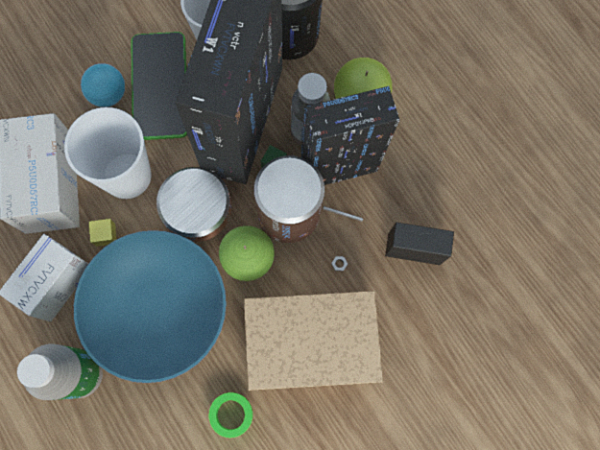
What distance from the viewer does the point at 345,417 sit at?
774 mm

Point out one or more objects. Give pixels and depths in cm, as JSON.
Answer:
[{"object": "box", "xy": [349, 133], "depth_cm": 67.7}, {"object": "cube", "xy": [102, 232], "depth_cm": 79.1}, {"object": "phone", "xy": [157, 83], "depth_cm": 85.2}]

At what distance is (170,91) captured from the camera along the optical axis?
85.0 centimetres

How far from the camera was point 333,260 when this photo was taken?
80.6 centimetres

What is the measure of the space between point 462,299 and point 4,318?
533 mm

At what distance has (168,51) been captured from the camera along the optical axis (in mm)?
863

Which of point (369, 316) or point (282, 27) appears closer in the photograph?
point (369, 316)

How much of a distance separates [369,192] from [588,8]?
0.382 meters

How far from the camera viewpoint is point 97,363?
2.417 feet

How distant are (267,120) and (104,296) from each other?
28.9cm

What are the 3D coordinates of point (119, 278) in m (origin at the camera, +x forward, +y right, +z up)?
(0.793, -0.209, -0.062)

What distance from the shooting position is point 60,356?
2.197ft

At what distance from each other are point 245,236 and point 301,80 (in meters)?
0.181

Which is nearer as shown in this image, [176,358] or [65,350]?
[65,350]

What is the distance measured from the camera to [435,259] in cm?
78.9

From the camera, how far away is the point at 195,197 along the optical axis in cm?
79.3

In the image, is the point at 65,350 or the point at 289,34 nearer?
the point at 65,350

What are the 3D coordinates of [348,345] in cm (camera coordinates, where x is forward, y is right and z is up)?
(73.2, 5.1, -12.8)
